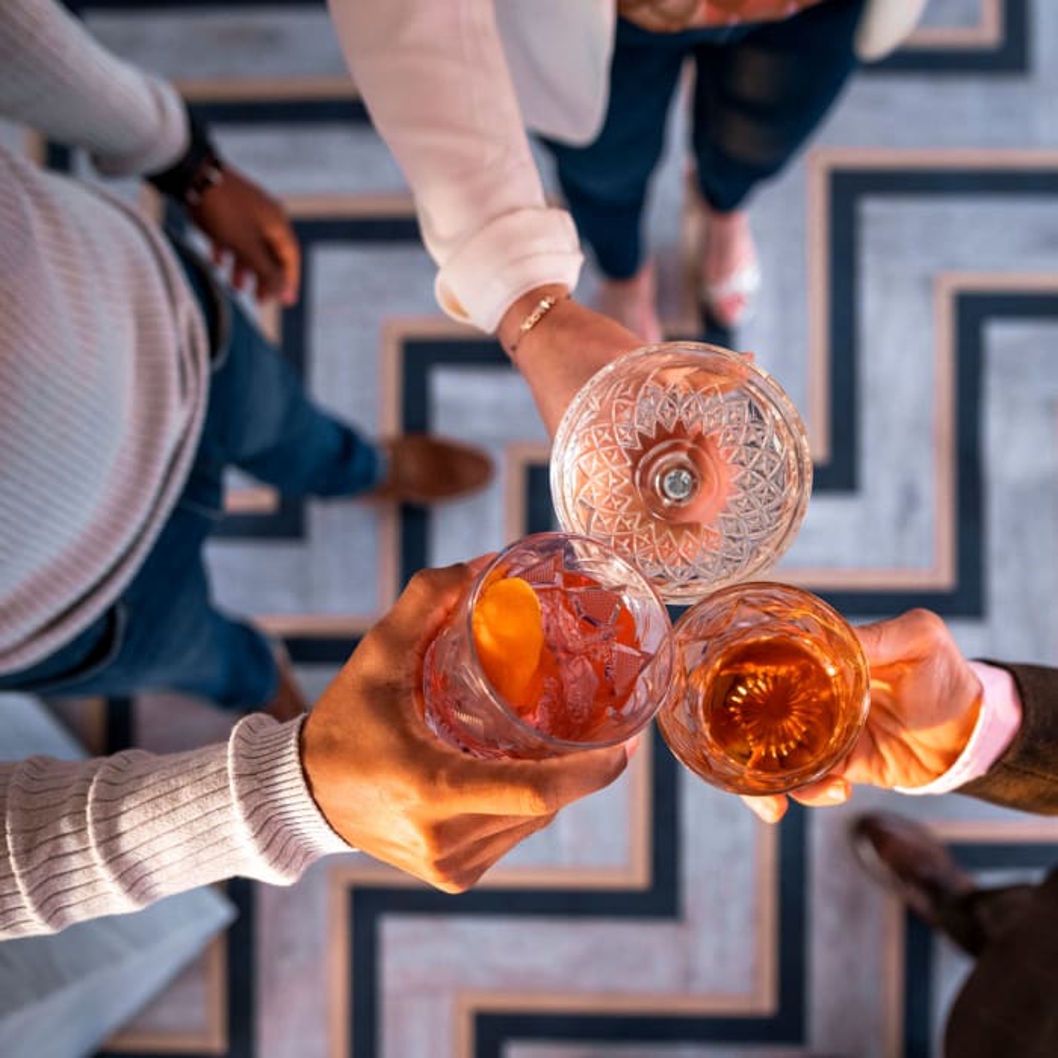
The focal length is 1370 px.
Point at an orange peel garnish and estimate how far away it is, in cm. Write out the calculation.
Location: (510, 638)
Opposite edges: (505, 578), (519, 711)
Size in the image = √((519 - 505)² + (711 - 578)²) = 134 px
Physical size ≈ 5.3 cm
Depth = focal length × physical size / size in the image = 1370 × 5.3 / 134 = 54.2 cm
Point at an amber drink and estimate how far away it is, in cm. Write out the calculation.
Location: (765, 689)
Opposite edges: (733, 791), (795, 588)
Size in the image = √((795 - 733)² + (791 - 588)²) = 212 px
Physical size ≈ 9.4 cm
Depth = focal length × physical size / size in the image = 1370 × 9.4 / 212 = 60.7 cm
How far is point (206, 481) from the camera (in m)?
0.803
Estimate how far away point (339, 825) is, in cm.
57.0
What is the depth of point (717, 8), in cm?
71.1
